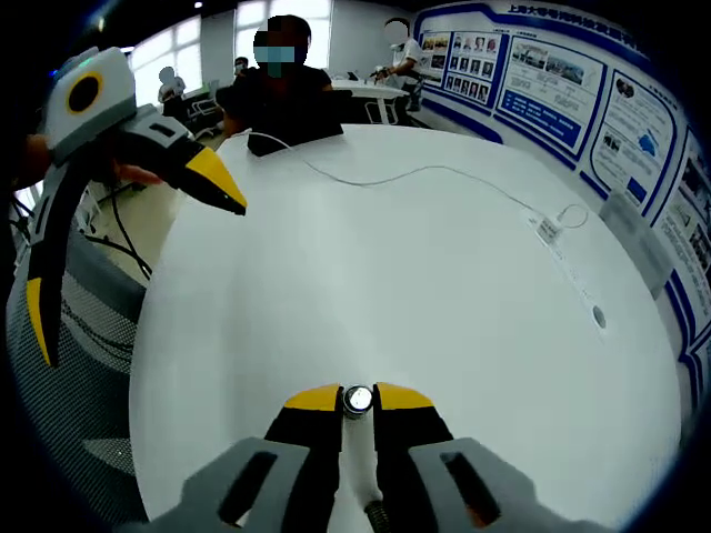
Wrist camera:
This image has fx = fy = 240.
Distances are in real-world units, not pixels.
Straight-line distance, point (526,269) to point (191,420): 40 cm.
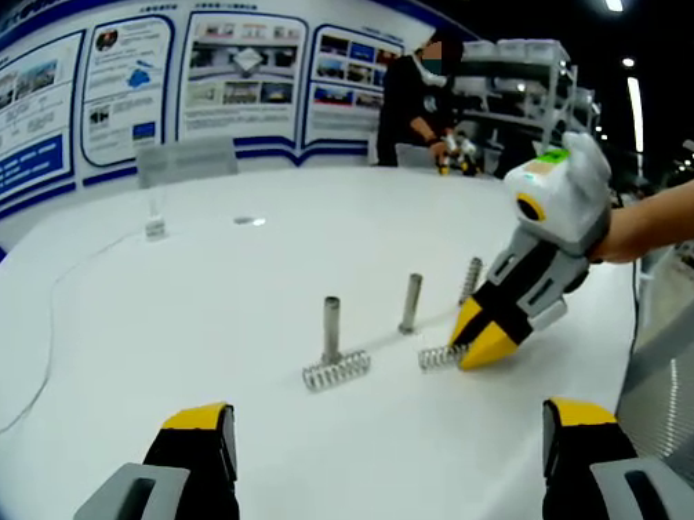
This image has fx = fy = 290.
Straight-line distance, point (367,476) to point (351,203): 61 cm.
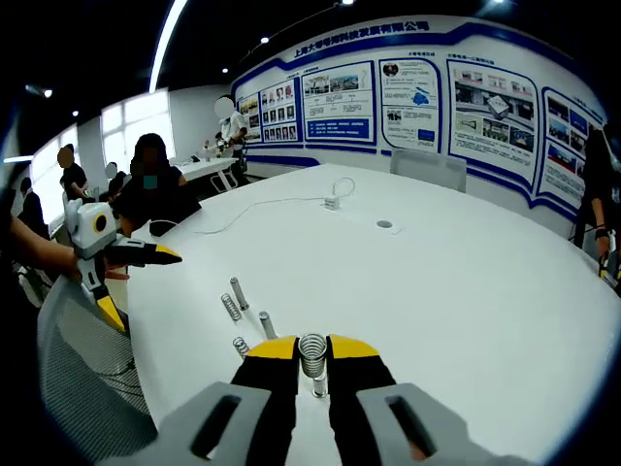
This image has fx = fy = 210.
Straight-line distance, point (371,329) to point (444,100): 213 cm.
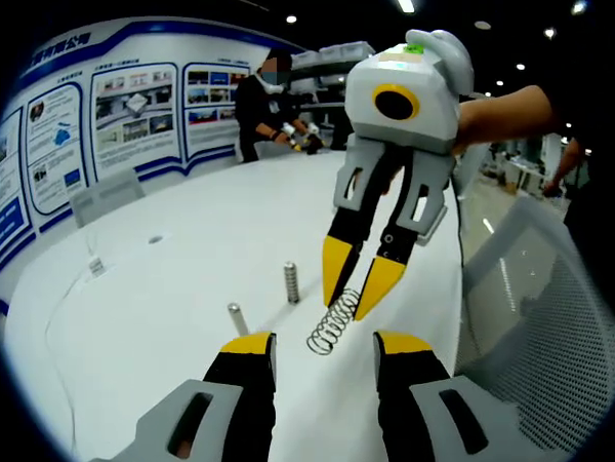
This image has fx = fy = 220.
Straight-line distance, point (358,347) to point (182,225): 50 cm.
